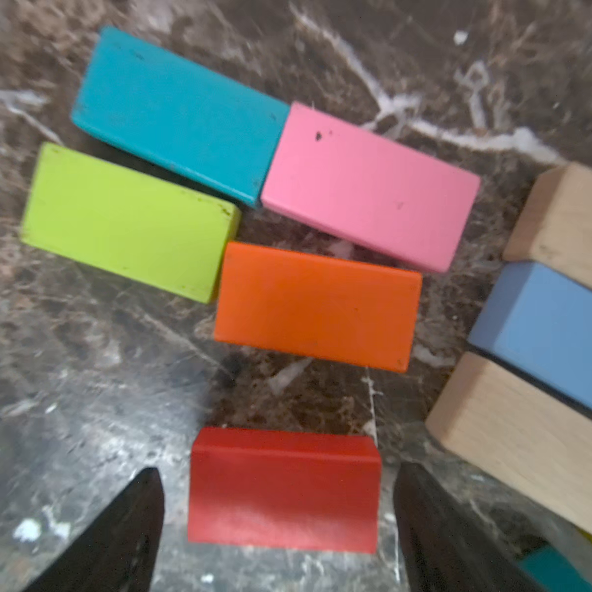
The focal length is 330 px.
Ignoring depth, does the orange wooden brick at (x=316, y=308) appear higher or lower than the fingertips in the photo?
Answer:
Higher.
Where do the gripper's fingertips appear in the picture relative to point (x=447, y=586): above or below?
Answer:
Above.
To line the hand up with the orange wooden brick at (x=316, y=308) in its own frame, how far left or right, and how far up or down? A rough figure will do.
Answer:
1 cm to the right; 4 cm up.
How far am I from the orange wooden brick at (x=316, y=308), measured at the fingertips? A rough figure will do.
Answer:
Approximately 5 cm.
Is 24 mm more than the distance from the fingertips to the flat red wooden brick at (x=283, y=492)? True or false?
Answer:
True.
